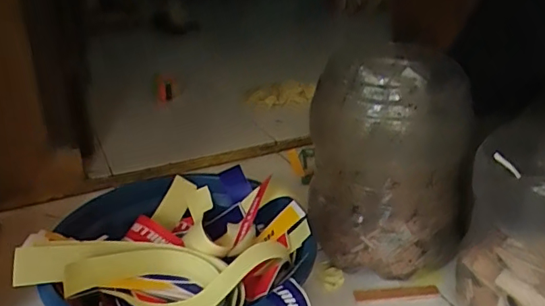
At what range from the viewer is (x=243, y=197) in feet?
2.63

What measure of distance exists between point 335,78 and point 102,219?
40.9 centimetres

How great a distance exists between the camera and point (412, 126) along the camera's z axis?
2.215 feet

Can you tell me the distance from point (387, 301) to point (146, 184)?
41.0 cm

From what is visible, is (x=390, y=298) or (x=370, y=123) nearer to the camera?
(x=370, y=123)

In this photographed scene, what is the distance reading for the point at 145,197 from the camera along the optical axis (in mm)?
752

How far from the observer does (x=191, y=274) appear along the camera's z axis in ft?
2.23

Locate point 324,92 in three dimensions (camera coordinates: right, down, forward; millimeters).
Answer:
(79, -94, 762)

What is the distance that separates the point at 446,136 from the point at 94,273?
0.51 m

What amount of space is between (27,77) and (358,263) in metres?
0.54

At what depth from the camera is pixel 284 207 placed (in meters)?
0.75

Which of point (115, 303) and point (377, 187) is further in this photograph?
point (377, 187)

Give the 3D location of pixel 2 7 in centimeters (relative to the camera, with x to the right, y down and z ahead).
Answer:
(-29.5, -16.0, 54.3)

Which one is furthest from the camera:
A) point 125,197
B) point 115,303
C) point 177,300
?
point 125,197

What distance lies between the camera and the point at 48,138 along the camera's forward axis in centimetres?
90.0

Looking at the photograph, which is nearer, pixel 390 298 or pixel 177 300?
pixel 177 300

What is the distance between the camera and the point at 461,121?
0.73 metres

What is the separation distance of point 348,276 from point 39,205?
2.016 ft

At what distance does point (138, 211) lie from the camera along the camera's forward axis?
30.05 inches

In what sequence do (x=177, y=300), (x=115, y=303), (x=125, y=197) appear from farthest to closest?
(x=125, y=197) → (x=177, y=300) → (x=115, y=303)

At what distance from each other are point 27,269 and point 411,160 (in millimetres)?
507

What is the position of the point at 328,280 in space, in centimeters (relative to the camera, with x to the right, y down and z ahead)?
(8.9, 20.3, 78.8)

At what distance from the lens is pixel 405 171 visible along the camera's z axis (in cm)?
70.8
